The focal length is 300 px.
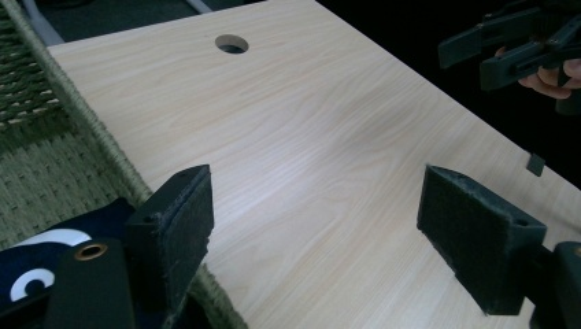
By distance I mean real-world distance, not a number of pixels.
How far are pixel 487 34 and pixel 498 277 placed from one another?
0.945ft

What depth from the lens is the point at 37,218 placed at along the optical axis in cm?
23.5

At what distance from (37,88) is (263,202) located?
23.0 cm

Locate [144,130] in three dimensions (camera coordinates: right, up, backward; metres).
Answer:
(-0.155, 0.036, -0.314)

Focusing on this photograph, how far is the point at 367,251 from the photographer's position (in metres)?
0.295

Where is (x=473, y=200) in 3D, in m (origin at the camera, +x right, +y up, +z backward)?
(0.047, -0.009, -0.076)

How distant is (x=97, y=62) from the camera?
35.5 centimetres

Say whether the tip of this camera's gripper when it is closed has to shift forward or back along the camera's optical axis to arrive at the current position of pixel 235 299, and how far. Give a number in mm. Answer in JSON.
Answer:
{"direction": "forward", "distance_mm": 127}

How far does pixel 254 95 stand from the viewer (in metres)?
0.387

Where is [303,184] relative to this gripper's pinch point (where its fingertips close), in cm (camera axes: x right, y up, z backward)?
(0.4, -1.4, -21.0)

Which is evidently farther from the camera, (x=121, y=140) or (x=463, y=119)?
(x=463, y=119)

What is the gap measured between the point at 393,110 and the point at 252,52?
227 millimetres

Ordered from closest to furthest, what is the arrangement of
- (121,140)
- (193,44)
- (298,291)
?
1. (298,291)
2. (121,140)
3. (193,44)

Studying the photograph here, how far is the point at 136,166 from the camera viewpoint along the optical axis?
28.8 cm

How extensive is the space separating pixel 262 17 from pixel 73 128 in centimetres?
34.9

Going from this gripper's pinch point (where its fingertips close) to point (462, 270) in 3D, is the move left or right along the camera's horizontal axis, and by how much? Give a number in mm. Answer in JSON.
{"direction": "right", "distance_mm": 37}

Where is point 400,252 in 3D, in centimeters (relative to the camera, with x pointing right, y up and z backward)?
(11.2, -9.0, -30.3)

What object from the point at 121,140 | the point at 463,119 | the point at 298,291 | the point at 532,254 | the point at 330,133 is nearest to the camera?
the point at 532,254

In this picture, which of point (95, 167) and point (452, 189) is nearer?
point (452, 189)

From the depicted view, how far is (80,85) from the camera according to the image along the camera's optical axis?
328mm

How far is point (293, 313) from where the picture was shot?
245 mm

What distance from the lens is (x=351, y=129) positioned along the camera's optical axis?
394 millimetres

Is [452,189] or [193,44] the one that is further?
[193,44]

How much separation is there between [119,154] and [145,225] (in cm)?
11.4

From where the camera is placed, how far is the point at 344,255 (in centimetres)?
28.6

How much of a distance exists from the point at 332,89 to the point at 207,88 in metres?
0.176

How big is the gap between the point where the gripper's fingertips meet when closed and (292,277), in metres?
0.174
